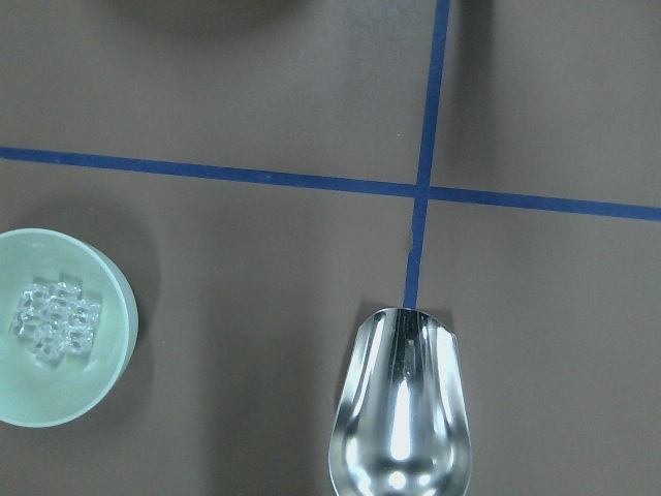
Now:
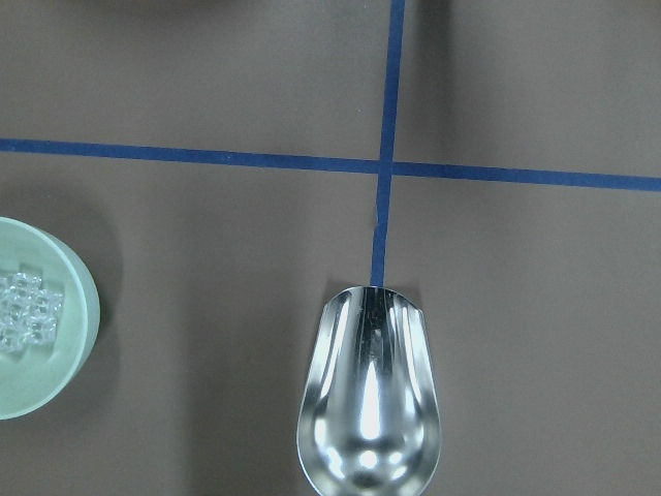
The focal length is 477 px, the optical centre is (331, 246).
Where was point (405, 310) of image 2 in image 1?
[438, 333]
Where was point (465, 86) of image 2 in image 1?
[503, 114]
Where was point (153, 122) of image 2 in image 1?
[195, 140]
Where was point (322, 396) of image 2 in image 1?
[354, 415]
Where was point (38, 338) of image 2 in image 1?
[76, 347]
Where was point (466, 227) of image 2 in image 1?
[500, 253]
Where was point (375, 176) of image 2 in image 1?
[411, 200]
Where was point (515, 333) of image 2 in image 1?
[546, 360]
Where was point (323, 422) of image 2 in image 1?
[354, 441]
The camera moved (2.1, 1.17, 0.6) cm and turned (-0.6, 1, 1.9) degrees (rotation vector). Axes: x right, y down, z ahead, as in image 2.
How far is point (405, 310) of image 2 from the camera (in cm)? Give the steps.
Match in image 1: (438, 333)
Lens distortion: small
Corrected for the turn = (438, 333) rotated by (0.6, -1, -1.9) degrees = (432, 324)
Shift in x = 432 - 405 = 27 px
Pixels from centre = 432 - 331 = 101 px
Depth = (focal length × move right - pixels from centre × move ahead) / shift = (477 × 2.1 - 101 × 0.6) / 27 = (1001.7 - 60.6) / 27 = 941.1 / 27 = 34.9 cm
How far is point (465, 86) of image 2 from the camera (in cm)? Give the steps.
Match in image 1: (503, 114)
Lens distortion: small
Corrected for the turn = (503, 114) rotated by (0.6, -1, -1.9) degrees = (490, 104)
Shift in x = 490 - 465 = 25 px
Pixels from centre = 490 - 331 = 159 px
Depth = (focal length × move right - pixels from centre × move ahead) / shift = (477 × 2.1 - 159 × 0.6) / 25 = (1001.7 - 95.4) / 25 = 906.3 / 25 = 36.3 cm
